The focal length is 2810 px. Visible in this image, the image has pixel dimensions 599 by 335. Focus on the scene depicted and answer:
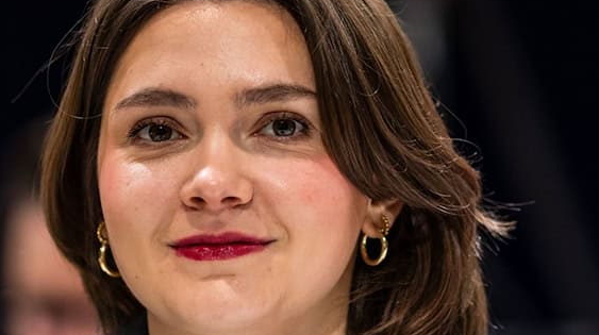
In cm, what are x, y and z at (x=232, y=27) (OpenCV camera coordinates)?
(-9, -20, 397)

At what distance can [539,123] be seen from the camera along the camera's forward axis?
8.31 m

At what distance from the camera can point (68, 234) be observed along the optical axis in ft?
15.0

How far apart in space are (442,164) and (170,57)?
0.46 m

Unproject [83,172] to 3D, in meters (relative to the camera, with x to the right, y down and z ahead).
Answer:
(-0.34, 0.01, 4.44)

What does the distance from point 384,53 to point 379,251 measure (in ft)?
1.41

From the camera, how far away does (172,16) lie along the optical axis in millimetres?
4046

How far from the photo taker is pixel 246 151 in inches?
153

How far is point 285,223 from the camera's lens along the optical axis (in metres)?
3.88

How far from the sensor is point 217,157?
3.84 m

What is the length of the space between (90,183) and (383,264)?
478mm

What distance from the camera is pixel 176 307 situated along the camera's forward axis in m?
3.92

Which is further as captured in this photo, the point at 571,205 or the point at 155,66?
the point at 571,205

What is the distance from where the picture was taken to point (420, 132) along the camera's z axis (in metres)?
4.09

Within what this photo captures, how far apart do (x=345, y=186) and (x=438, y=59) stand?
4072mm

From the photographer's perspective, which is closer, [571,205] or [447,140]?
[447,140]

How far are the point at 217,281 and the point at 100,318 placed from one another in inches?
30.8

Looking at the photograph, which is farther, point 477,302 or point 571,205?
point 571,205

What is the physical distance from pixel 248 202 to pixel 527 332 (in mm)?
3279

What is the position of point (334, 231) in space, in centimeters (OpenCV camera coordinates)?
(5, 9, 398)

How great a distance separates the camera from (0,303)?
6.35m
